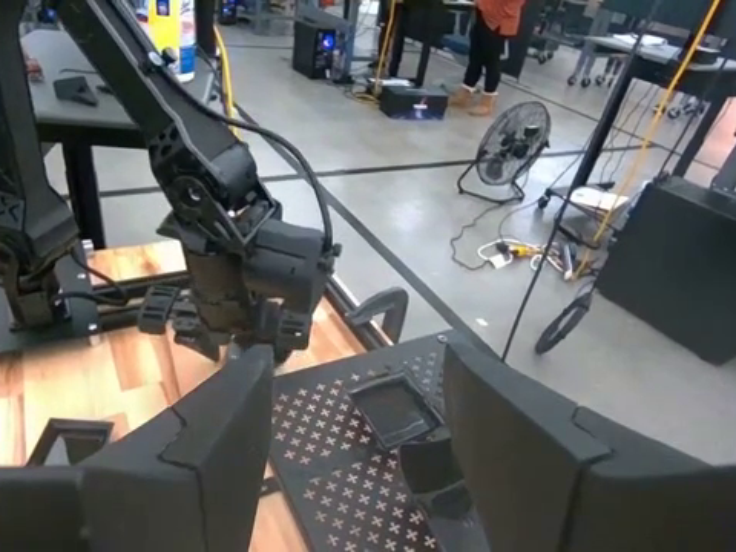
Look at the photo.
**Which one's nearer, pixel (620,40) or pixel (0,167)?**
pixel (0,167)

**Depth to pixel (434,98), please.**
approximately 14 feet

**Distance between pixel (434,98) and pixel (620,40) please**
approximately 6 feet

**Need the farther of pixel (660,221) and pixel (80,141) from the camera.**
pixel (660,221)

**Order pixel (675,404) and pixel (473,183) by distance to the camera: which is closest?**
pixel (675,404)

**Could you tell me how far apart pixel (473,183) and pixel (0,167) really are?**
approximately 11 feet

